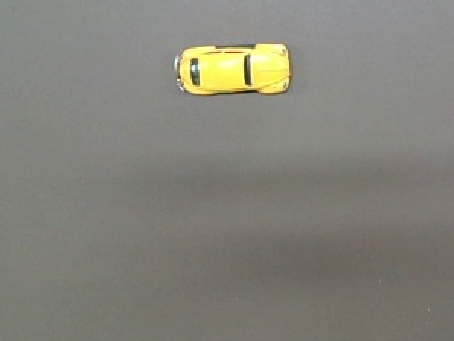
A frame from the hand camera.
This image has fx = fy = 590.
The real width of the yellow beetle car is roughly 43 millimetres.
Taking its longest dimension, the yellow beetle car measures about 108 millimetres.
